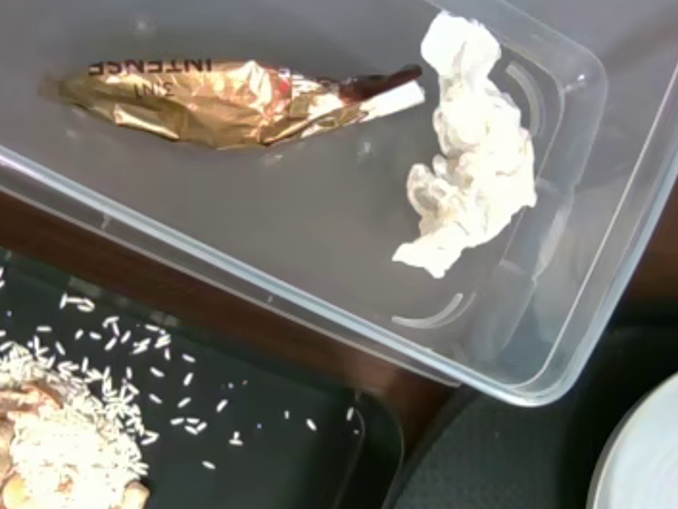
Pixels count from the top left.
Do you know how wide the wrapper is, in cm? 4
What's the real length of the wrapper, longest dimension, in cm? 15
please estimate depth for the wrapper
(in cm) 28
